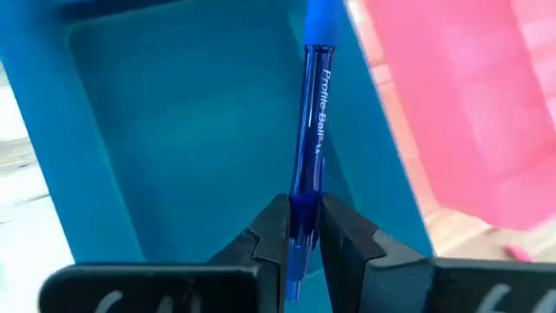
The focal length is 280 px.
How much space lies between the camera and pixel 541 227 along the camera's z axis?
0.28 meters

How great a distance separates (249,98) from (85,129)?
117 mm

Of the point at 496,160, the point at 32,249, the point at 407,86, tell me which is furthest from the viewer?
the point at 496,160

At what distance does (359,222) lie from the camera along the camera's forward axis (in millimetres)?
80

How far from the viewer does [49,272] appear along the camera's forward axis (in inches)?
7.38

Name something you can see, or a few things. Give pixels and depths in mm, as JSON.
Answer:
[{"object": "blue pen", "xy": [314, 122], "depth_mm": 96}]

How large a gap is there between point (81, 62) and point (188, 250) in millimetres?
156

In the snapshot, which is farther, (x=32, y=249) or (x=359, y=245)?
(x=32, y=249)

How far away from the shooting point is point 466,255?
262 millimetres

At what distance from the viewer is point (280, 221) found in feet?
0.26

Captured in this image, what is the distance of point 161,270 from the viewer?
3.5 cm

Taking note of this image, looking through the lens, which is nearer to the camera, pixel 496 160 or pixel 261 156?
pixel 261 156

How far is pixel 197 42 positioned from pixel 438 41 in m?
0.23

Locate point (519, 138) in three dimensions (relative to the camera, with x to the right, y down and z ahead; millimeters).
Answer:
(249, -21, 289)

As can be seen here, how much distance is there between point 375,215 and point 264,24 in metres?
0.18

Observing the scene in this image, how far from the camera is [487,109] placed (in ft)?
0.92

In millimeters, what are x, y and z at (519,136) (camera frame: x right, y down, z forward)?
(248, -23, 288)

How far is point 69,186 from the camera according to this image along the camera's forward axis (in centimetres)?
15.1
